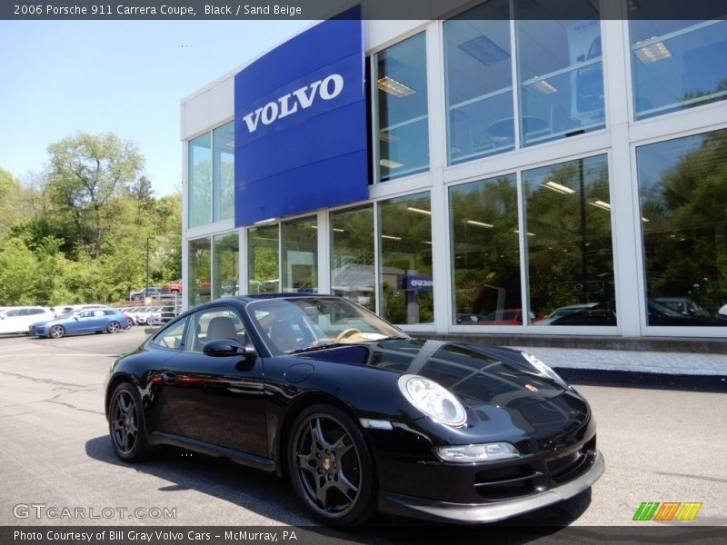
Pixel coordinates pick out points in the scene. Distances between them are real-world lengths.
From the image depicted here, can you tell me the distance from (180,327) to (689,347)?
6669mm

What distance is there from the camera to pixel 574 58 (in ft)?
31.0

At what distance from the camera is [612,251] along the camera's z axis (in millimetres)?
8617

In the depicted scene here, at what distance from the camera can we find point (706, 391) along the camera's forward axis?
6.40 metres

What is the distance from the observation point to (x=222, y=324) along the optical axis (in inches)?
159

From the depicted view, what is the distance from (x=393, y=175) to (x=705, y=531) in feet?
31.7

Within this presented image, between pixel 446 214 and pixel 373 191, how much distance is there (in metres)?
2.03

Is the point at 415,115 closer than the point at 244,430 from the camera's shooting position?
No

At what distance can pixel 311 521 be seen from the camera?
301 cm

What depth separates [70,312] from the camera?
28.9 meters

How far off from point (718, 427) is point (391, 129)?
8.89 m

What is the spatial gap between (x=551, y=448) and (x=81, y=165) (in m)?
71.0

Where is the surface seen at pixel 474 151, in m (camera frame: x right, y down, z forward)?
(2.21, -2.41, 10.48)

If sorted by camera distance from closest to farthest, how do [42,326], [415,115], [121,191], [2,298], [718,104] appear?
[718,104] < [415,115] < [42,326] < [2,298] < [121,191]

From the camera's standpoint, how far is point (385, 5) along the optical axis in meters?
12.0

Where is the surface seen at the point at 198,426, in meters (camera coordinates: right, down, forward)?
(-1.19, 1.11, 3.81)

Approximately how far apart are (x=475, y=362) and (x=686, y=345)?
5.37 metres

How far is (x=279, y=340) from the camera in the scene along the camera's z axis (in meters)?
3.65

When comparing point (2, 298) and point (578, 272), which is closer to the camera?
point (578, 272)

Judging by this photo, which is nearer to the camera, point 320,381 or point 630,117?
point 320,381

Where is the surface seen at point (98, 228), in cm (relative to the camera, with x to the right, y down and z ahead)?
(-3253, -541, 6469)

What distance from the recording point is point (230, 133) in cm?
1641

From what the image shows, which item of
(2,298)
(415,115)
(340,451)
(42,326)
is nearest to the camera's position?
(340,451)
